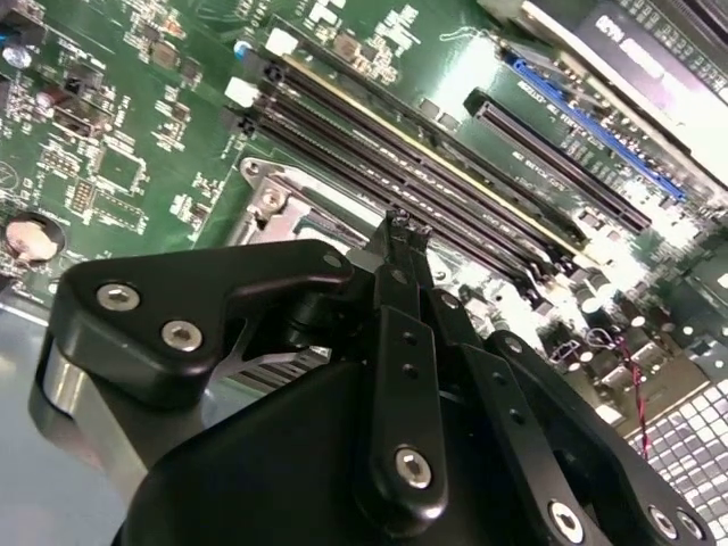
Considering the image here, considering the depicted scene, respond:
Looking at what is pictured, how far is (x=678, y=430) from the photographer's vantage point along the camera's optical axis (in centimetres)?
19.7

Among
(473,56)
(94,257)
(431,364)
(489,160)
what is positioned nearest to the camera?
(431,364)

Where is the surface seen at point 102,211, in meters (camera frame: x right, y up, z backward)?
(-0.110, 0.025, -0.189)

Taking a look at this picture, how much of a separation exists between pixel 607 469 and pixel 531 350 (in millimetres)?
38

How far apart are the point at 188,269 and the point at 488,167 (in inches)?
5.04

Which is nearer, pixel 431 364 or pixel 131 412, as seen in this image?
pixel 131 412

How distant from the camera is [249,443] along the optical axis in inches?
2.59

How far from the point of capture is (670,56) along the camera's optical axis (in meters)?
0.094

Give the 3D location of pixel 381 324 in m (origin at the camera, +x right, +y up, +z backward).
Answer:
(0.004, -0.012, -0.095)

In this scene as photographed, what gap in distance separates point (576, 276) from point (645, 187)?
0.047 metres

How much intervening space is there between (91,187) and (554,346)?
0.722ft

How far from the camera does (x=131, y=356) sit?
0.220ft

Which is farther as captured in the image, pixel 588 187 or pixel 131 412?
pixel 588 187

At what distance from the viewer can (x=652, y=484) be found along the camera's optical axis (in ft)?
0.281

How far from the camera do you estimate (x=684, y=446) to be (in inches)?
7.58

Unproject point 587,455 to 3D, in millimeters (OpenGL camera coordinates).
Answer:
(47, -39, -93)

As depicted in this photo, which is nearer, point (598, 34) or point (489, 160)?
point (598, 34)

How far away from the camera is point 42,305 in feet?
0.710

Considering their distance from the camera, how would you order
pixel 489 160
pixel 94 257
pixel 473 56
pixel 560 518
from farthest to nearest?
pixel 94 257 > pixel 489 160 > pixel 473 56 > pixel 560 518

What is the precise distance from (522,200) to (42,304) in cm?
22.4

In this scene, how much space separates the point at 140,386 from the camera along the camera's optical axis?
69 mm

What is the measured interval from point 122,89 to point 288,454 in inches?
6.05

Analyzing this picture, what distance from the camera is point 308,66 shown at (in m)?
0.133
